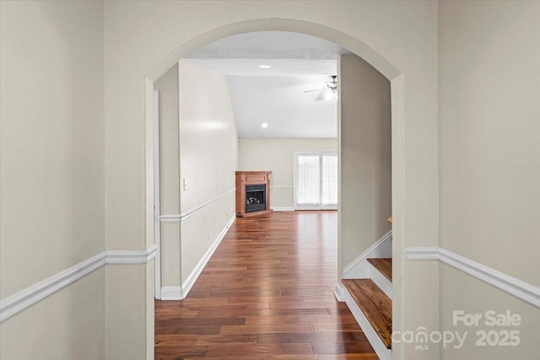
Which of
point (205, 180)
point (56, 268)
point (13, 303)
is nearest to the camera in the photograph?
point (13, 303)

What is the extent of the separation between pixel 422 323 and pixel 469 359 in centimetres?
27

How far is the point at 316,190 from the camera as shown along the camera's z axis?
10.6m

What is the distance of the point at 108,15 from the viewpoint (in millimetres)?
1763

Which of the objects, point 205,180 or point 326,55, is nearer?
point 326,55

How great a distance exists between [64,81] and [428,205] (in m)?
1.91

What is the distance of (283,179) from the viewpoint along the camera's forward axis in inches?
412

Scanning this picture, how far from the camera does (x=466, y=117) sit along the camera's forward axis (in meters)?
1.57

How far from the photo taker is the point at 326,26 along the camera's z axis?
1798mm

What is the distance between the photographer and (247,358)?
226cm

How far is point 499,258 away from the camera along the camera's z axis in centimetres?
137

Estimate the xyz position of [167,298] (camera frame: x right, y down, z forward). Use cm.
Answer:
(-104, 121, 332)

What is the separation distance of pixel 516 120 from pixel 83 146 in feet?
6.15

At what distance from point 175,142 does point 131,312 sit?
191 centimetres

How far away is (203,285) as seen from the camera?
371 centimetres

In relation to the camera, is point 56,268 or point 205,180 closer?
point 56,268

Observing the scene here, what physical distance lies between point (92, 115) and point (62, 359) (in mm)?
1129

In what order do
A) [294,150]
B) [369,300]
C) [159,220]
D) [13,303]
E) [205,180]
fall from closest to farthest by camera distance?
1. [13,303]
2. [369,300]
3. [159,220]
4. [205,180]
5. [294,150]

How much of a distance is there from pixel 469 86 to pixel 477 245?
2.46 ft

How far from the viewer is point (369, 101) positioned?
10.7 feet

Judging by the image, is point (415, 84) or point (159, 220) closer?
point (415, 84)

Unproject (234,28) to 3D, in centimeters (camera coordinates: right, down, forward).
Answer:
(-20, -86, 185)

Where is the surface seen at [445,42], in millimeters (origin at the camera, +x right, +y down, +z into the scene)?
(943, -737, 1746)
